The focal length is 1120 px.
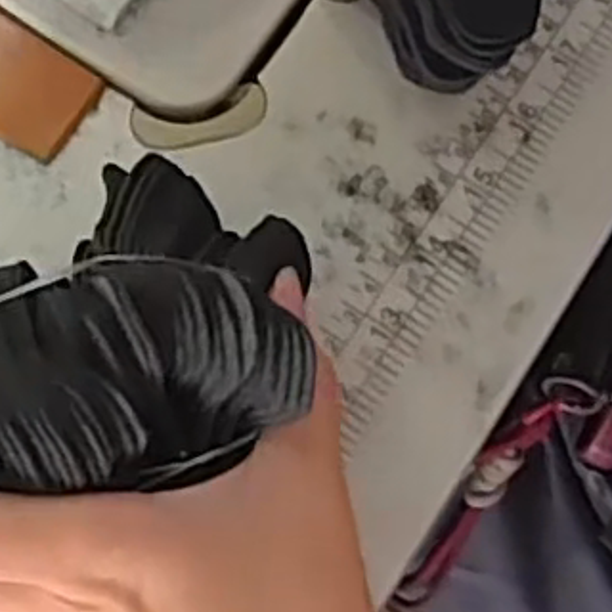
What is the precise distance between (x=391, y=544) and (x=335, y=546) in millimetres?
40

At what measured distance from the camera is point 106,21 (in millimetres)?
329

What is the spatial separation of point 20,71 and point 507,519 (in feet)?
0.879

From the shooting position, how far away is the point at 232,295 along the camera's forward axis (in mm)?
249

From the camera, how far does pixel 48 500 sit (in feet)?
0.827

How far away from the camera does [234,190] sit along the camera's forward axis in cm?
33.1

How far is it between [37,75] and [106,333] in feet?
0.391

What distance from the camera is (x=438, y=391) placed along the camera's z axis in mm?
319

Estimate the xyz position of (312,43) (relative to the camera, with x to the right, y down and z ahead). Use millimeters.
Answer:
(2, -82, 341)

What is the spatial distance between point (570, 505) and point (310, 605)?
8.92 inches

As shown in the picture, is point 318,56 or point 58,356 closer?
point 58,356

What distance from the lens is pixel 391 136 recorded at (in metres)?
0.335

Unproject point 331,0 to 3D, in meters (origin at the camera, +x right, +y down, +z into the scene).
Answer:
(0.008, -0.096, 0.344)

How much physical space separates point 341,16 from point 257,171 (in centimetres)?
5.8

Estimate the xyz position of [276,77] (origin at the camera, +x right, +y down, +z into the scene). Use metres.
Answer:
(-0.009, -0.070, 0.338)

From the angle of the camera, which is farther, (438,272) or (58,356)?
(438,272)

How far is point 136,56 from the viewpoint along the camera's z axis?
333 mm

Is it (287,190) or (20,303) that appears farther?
(287,190)

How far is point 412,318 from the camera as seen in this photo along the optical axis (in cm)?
32.3

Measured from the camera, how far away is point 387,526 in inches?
12.22

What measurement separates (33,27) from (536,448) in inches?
10.35
